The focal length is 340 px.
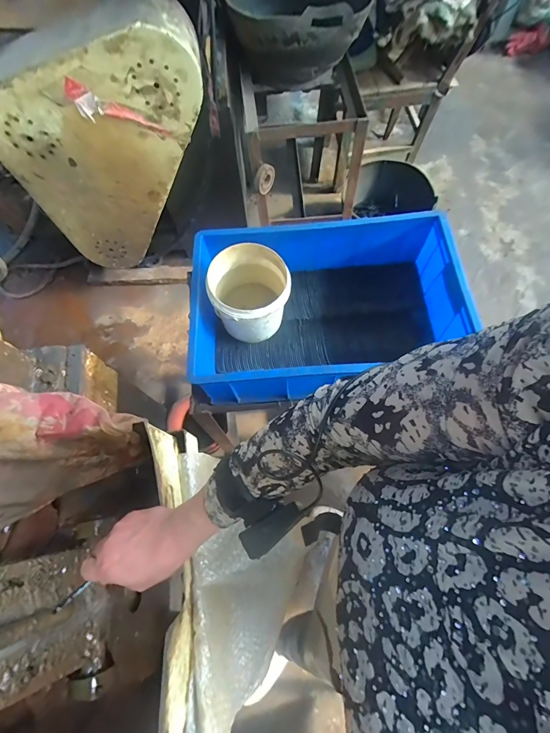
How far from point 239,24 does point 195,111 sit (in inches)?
16.86

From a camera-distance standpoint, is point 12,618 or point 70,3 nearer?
point 12,618

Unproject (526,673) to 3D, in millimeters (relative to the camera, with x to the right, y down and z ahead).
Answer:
(117, 143, 158)

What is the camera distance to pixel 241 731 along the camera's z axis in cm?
101.0

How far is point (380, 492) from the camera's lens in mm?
256

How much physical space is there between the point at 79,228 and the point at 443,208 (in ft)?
5.665

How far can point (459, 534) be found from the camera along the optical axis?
0.192 metres

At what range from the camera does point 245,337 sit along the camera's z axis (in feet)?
2.426

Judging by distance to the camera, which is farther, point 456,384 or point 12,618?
point 12,618

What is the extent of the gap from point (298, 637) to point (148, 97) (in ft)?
4.625

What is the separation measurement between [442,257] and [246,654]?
0.803m

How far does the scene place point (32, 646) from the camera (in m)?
0.442

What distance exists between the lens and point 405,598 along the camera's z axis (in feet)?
0.691

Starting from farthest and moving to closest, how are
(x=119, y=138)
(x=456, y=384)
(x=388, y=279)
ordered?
(x=119, y=138) > (x=388, y=279) > (x=456, y=384)

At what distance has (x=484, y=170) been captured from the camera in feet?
7.336

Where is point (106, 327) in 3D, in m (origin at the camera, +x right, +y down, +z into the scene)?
(-0.769, -0.178, 1.554)

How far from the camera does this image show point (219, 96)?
40.02 inches

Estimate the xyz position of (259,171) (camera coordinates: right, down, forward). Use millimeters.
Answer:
(-51, -647, 1130)

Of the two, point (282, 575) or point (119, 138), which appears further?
point (119, 138)

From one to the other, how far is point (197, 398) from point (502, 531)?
612 mm

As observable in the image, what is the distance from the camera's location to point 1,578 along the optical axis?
433 millimetres

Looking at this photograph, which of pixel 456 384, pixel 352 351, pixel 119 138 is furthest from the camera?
pixel 119 138

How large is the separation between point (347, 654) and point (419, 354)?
21.6 cm
